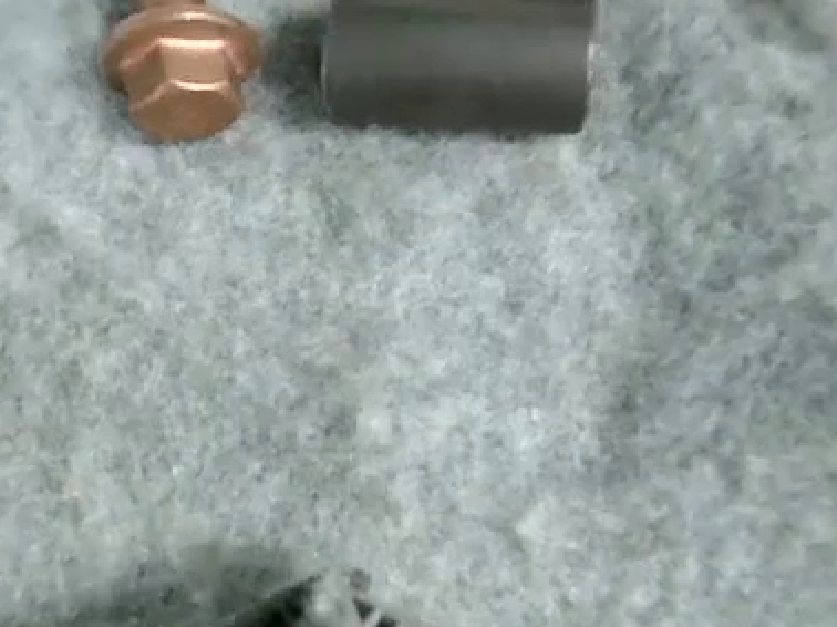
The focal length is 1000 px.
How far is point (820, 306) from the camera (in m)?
0.140
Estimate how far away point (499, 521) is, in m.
0.141
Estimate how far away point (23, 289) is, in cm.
15.1
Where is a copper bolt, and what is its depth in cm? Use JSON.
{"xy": [180, 56], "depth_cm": 13.9}
